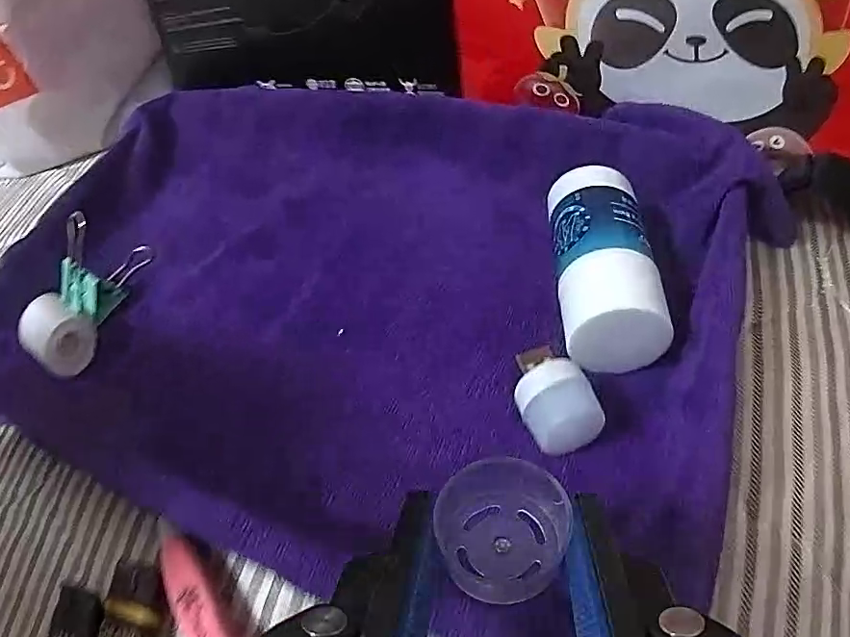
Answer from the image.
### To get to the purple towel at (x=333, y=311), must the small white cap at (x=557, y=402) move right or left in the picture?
Left.

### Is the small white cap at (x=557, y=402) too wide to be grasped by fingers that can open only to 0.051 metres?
No.

